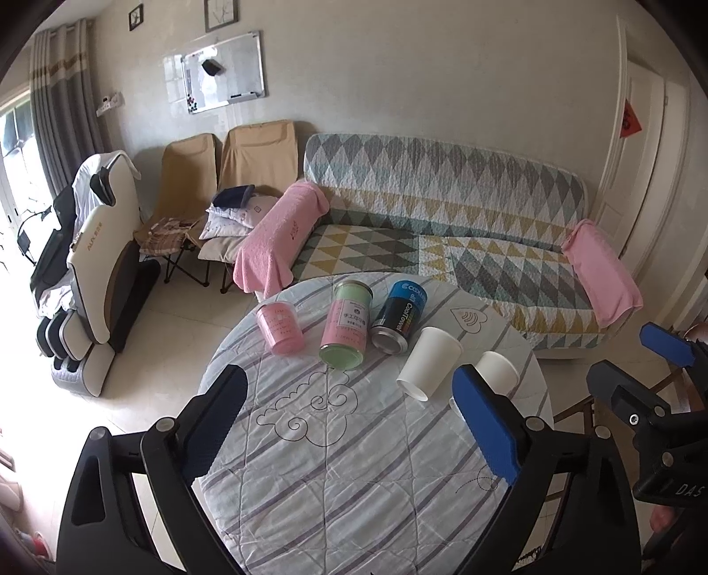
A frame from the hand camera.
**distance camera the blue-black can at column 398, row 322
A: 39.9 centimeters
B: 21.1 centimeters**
A

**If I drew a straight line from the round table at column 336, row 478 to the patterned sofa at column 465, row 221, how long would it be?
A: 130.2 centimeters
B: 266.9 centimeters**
A

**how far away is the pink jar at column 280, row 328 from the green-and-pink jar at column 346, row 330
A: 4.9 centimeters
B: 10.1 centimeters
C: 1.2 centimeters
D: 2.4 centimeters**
B

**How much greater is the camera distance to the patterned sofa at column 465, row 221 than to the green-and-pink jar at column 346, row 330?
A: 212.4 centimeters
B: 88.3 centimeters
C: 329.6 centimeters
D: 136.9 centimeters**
B

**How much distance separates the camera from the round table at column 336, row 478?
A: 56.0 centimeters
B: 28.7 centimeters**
B

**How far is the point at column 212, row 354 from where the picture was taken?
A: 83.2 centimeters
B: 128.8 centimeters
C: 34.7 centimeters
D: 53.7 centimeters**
B

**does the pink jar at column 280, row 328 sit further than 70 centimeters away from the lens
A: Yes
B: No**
B

